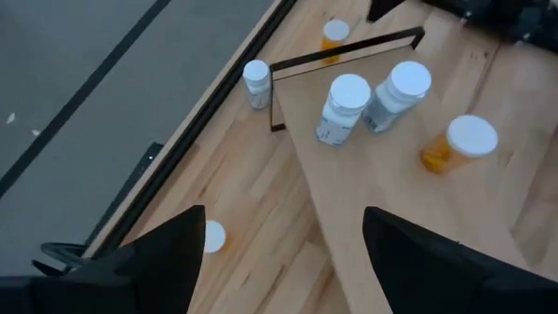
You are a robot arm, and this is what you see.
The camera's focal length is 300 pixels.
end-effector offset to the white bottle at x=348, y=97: 0.072 m right, then 0.023 m up, then 0.202 m forward
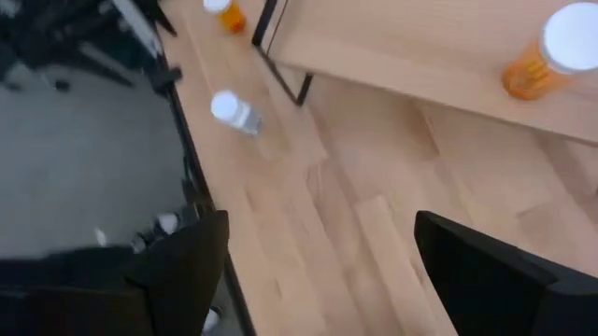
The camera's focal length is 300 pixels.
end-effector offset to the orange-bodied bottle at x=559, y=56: 0.158 m right, then 0.056 m up, then 0.111 m forward
